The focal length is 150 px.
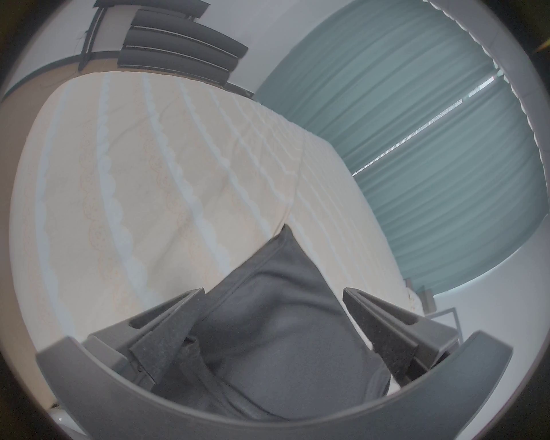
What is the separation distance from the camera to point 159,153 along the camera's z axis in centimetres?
14.2

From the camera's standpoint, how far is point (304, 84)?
1331mm

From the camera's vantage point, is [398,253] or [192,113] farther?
[398,253]

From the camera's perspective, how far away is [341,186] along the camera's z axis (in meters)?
0.634

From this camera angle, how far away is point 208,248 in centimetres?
14.0

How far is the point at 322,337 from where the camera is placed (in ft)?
0.581

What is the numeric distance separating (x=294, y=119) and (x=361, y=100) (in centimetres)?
77.6

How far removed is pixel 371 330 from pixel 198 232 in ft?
0.512

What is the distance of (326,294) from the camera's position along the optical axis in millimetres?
220

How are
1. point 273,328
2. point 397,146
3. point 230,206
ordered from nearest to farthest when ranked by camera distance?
point 273,328, point 230,206, point 397,146

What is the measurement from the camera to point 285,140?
417mm

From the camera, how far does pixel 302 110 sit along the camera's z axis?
144.7 centimetres

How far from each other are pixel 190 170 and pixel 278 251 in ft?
0.499

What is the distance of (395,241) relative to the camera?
127.4cm

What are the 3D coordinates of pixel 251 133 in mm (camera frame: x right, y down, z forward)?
(-53, -193, 303)

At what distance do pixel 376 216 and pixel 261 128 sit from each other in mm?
1441

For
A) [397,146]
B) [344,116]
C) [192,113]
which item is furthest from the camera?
[344,116]

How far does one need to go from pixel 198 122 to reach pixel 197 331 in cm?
29.1

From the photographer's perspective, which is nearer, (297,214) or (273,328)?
(273,328)

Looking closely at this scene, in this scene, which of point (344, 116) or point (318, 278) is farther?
point (344, 116)

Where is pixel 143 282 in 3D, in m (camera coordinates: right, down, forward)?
(-0.105, 0.050, 0.088)

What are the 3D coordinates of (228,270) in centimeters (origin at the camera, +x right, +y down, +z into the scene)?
(-4.7, 5.2, 14.4)

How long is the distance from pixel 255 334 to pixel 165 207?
0.499 feet
